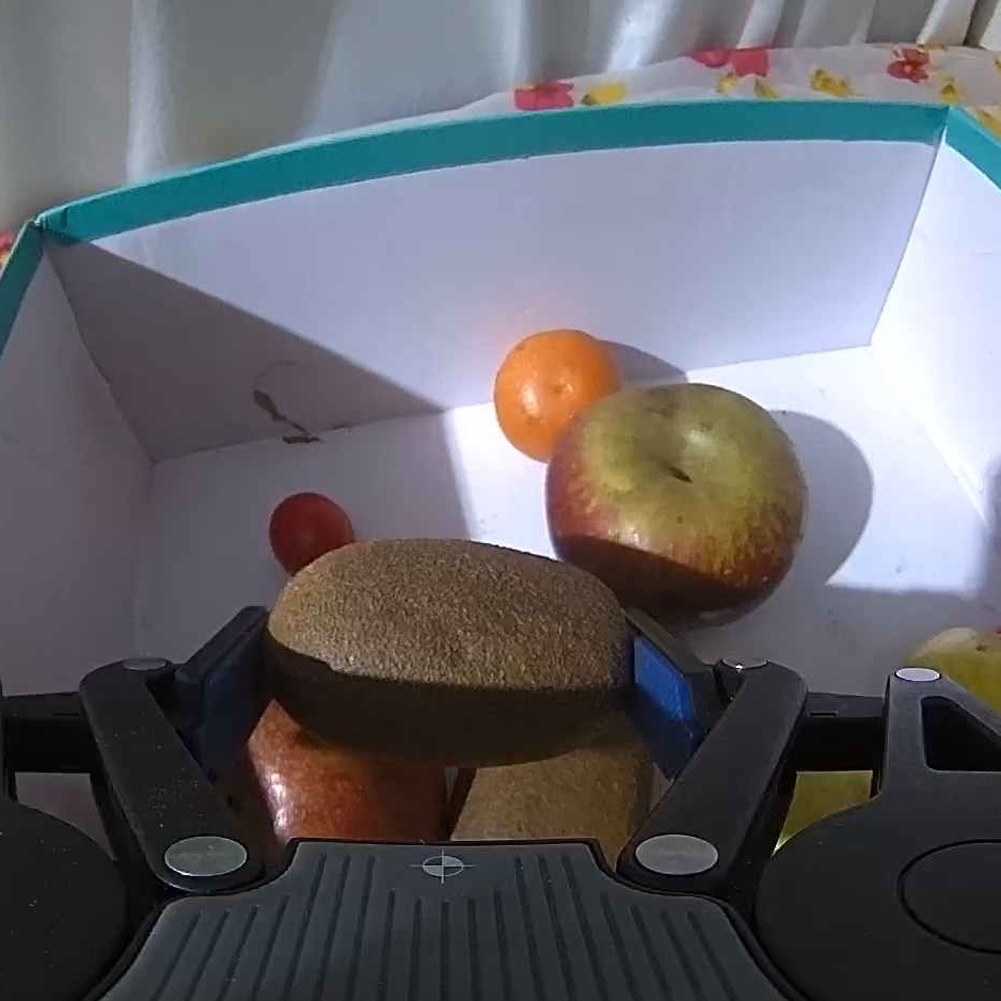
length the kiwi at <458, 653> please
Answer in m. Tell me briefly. Measured along its longest side, the kiwi at <458, 653> is about 0.058m.
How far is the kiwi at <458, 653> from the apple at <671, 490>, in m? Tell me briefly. The estimated distance from the apple at <671, 490> to the kiwi at <458, 653> is 0.088m.
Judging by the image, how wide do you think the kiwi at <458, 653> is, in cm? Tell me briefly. From the image, the width of the kiwi at <458, 653> is estimated at 3.7cm.
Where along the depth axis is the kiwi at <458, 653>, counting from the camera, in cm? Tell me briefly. From where the picture was taken, the kiwi at <458, 653> is about 11.7cm away.
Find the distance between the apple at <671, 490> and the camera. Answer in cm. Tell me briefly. The apple at <671, 490> lies at roughly 18.5cm from the camera.
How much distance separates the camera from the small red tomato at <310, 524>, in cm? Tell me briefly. The small red tomato at <310, 524> has a depth from the camera of 23.1cm.
